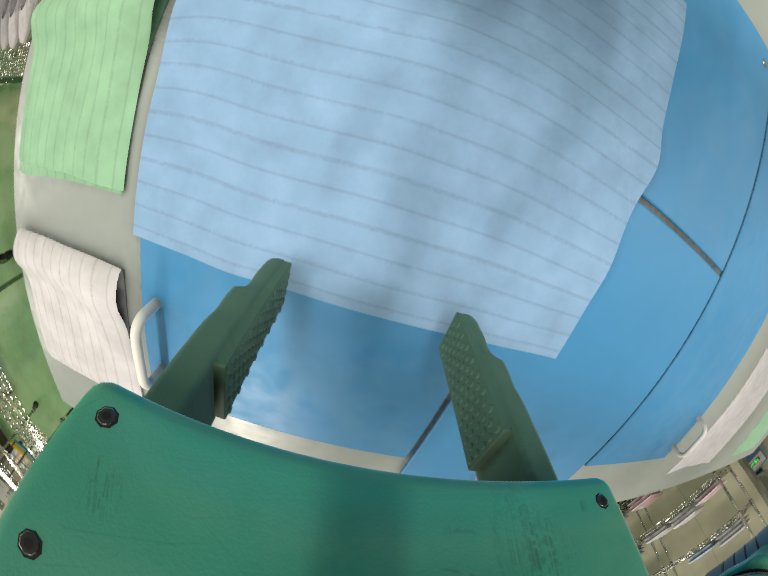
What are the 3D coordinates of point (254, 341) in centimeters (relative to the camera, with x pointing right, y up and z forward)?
(-4.1, -1.7, 9.3)

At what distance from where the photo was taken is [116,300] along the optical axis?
0.18m

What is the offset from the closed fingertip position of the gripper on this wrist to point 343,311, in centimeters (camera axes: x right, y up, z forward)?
(-1.7, -0.6, 3.4)

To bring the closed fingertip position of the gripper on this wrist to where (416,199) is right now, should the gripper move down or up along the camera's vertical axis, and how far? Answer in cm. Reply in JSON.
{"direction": "up", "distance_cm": 5.1}

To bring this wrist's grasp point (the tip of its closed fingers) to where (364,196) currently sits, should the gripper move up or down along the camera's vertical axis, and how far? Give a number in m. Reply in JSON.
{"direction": "up", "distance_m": 0.052}

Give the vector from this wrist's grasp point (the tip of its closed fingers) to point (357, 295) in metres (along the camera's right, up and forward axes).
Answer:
(-0.008, 0.003, 0.028)

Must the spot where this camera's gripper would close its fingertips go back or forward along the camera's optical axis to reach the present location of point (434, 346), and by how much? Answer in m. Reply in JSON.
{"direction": "forward", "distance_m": 0.046}

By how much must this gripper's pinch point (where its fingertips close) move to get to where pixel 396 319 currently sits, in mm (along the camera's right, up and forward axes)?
(14, -11, 36)

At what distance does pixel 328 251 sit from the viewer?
0.16 meters

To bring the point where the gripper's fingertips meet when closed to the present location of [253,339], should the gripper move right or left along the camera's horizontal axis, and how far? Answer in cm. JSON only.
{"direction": "left", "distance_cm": 3.4}

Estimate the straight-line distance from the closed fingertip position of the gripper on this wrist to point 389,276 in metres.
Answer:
0.03

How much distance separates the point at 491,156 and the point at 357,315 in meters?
0.11

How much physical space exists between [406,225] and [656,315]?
217 mm

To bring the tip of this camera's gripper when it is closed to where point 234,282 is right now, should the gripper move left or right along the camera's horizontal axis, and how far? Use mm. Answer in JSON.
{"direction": "left", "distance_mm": 80}

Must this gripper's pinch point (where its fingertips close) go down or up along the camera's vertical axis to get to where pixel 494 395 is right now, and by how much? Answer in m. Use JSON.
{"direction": "down", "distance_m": 0.027}

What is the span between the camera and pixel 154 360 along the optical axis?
0.20 metres

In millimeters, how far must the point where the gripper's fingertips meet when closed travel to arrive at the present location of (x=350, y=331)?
46

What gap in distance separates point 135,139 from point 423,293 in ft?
0.65

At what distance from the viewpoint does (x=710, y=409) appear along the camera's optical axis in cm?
28.2

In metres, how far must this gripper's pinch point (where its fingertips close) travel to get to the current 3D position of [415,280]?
0.04
